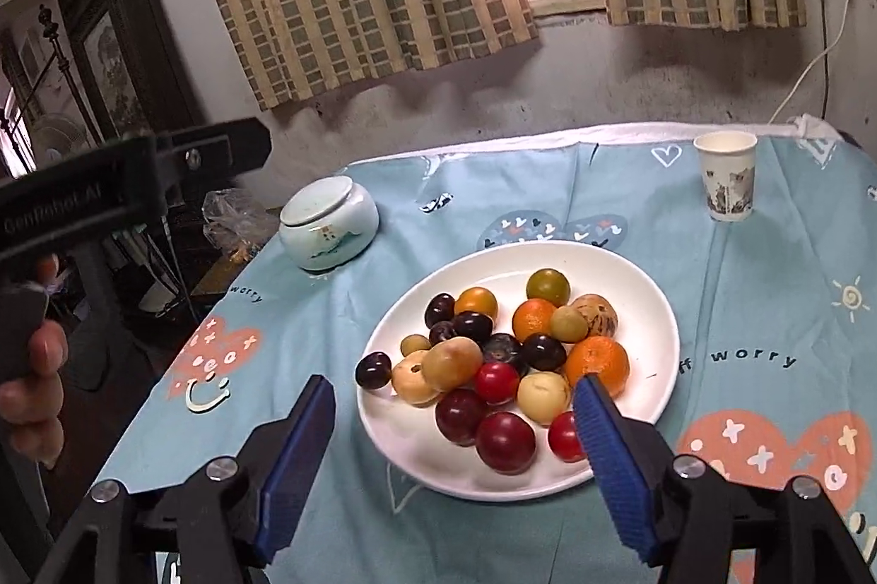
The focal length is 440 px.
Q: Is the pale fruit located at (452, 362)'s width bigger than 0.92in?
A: yes
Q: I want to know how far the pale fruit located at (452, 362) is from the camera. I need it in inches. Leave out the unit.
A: 11.3
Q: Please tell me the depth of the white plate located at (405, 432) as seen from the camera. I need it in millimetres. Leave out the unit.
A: 314
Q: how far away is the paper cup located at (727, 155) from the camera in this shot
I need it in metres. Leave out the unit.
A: 0.348
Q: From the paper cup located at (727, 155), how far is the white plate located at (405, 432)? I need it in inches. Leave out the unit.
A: 15.0
